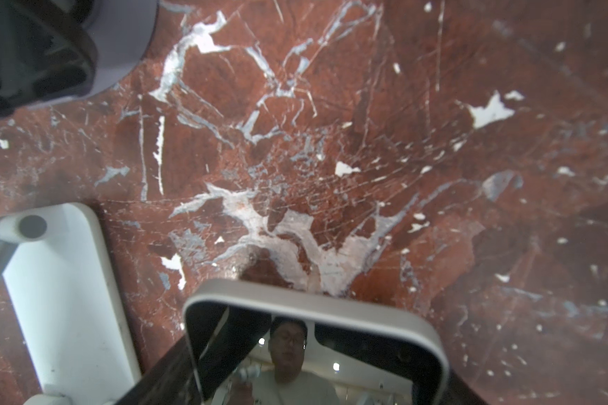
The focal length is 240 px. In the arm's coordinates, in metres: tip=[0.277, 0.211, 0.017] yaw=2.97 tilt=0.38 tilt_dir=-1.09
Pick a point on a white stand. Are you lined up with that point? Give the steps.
White stand: at (64, 294)
Spot straight below the gripper: (300, 316)
Error right in the picture ~ -0.118 m
Error up in the picture ~ 0.002 m
Picture right, in the arm's axes = (cos(yaw), sin(yaw)) = (cos(2.97), sin(2.97)) = (-0.985, 0.171)
Picture up, in the arm's axes = (-sin(yaw), cos(yaw)) = (-0.171, -0.985)
Move = error right * picture right + error up * picture up = -0.118 * (-0.985, 0.171) + 0.002 * (-0.171, -0.985) = (0.116, -0.022) m
Target = tip + move = (0.277, 0.211) + (0.116, -0.022) = (0.393, 0.189) m
Distance to move = sqrt(0.116**2 + (-0.022)**2) = 0.118 m
Lined up (within 0.02 m)? 0.118 >= 0.02, so no
